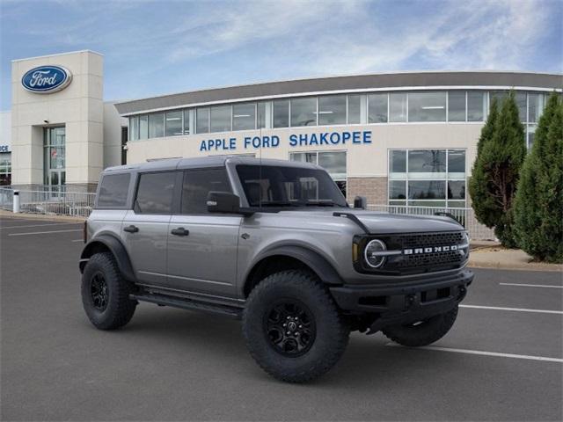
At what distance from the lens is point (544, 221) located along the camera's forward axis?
13.1 meters

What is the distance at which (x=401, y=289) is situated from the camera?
445cm

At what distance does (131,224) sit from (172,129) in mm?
26875

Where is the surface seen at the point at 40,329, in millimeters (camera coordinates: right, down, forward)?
(-2780, 1362, 6508)

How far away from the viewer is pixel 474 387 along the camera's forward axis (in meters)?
4.58

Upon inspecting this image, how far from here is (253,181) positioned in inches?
222

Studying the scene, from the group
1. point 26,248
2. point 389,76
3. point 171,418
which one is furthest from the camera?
point 389,76

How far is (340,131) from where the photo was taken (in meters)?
26.8

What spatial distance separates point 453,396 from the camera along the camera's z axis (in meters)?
4.37

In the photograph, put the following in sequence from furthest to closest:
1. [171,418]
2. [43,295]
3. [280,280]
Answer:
1. [43,295]
2. [280,280]
3. [171,418]

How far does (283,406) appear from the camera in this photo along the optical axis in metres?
4.13

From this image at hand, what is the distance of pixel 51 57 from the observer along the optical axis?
123 feet

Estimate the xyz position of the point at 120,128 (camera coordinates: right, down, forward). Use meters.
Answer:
(-10.64, -5.45, 37.47)

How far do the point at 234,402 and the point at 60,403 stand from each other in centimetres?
128

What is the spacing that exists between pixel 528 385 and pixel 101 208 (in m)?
5.00

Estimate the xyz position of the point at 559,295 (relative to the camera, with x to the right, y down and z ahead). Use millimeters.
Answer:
(4584, 1398, 9305)

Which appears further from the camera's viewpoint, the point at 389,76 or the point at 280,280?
the point at 389,76

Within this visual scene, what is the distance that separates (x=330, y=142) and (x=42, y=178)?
2293cm

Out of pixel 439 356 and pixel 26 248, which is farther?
pixel 26 248

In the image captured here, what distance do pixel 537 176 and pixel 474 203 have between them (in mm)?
3561

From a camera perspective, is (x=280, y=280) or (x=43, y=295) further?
(x=43, y=295)

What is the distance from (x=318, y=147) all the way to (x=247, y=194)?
22.3 m

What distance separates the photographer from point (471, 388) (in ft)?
14.9
